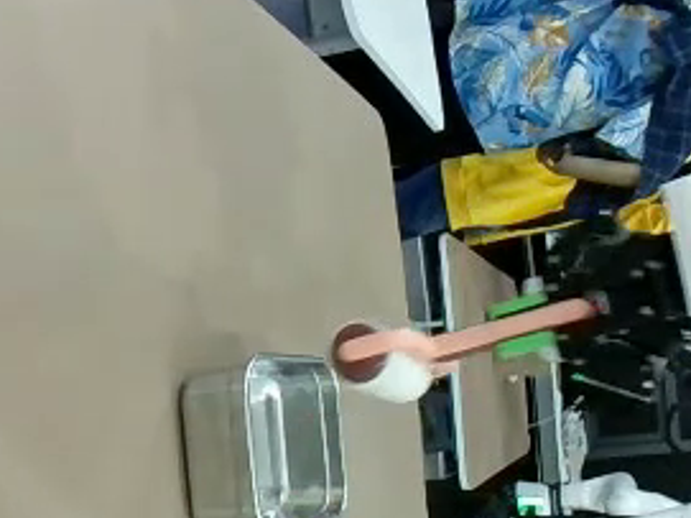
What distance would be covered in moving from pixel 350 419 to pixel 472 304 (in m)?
1.534

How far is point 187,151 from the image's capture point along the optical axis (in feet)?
2.212

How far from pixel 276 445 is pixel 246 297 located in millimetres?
127

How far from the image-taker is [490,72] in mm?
2026

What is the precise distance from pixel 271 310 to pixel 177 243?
16.4 cm

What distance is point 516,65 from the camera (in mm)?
2008

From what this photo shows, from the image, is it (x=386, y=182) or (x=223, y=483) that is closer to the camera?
(x=223, y=483)

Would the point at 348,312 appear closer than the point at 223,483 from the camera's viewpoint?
No

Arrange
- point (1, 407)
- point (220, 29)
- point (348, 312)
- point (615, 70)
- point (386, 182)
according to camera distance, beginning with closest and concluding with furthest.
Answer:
1. point (1, 407)
2. point (220, 29)
3. point (348, 312)
4. point (386, 182)
5. point (615, 70)

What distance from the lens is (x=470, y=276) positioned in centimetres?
250.9

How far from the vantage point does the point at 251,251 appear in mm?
755

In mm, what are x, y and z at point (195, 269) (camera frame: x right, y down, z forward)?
(-107, 6, 656)

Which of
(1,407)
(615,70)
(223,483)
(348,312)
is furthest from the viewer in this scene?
(615,70)

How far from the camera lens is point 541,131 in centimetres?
204.3

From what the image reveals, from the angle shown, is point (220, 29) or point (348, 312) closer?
point (220, 29)

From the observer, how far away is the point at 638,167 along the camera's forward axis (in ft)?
6.018

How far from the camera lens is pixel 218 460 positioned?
22.89 inches

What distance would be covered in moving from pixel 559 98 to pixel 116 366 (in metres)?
1.640

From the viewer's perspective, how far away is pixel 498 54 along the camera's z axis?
6.617 ft

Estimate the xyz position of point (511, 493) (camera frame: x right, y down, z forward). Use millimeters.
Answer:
(470, 641, 2497)

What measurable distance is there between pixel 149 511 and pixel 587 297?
1.023 feet

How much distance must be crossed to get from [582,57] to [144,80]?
5.019 feet

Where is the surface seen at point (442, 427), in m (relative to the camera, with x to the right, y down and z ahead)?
(0.228, 0.384, 2.111)
